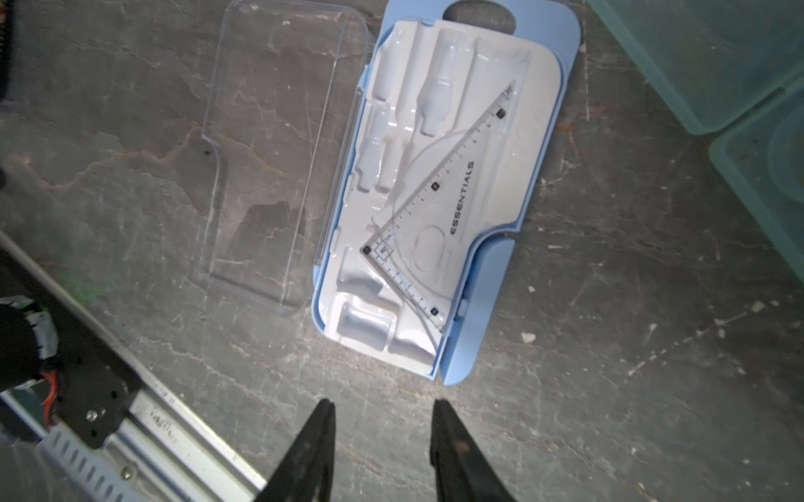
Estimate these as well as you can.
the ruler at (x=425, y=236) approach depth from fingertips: 3.3 in
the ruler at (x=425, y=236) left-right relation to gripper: right
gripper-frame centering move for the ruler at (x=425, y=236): right 0.8 in, up 1.0 in
